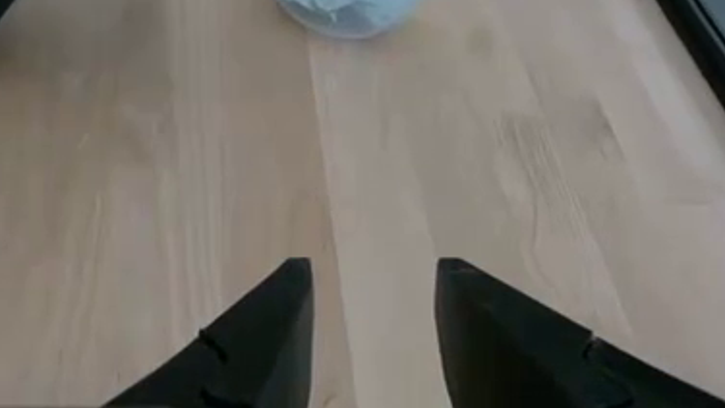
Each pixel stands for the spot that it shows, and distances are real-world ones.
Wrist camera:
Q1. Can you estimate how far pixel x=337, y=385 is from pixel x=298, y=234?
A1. 6.3 cm

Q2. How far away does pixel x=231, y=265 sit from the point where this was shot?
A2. 24.3 cm

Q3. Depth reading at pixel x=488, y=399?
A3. 8.5 cm

